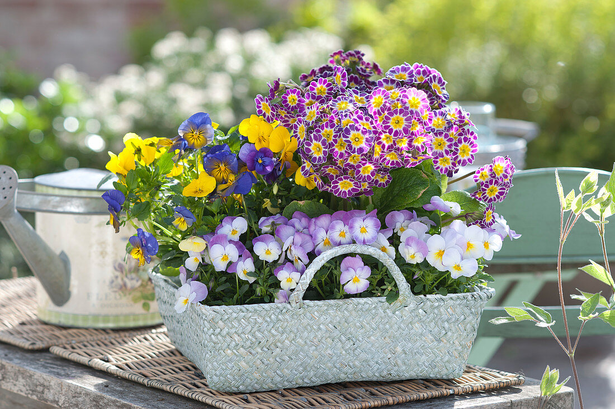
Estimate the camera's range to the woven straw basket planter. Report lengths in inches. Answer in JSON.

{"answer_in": 39.7}

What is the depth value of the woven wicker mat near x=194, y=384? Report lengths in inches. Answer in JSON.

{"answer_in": 41.5}

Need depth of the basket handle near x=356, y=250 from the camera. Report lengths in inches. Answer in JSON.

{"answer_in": 38.6}

